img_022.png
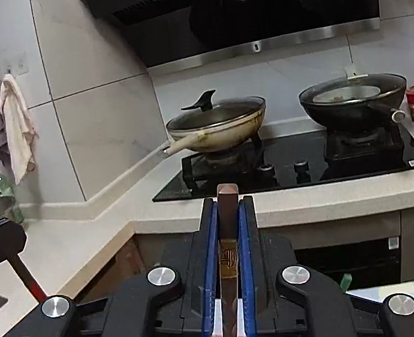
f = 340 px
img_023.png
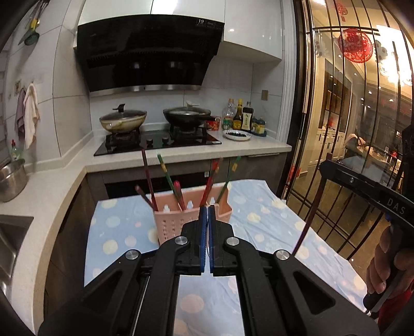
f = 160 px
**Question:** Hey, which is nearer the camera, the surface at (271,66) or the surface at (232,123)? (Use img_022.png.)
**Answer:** I'd say the surface at (232,123).

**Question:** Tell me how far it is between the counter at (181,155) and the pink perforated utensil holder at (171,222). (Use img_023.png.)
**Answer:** Approximately 20.2 inches.

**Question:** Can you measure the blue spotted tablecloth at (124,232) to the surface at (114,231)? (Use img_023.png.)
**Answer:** Roughly 1.3 inches.

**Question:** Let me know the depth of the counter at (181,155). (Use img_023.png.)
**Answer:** Roughly 31.0 inches.

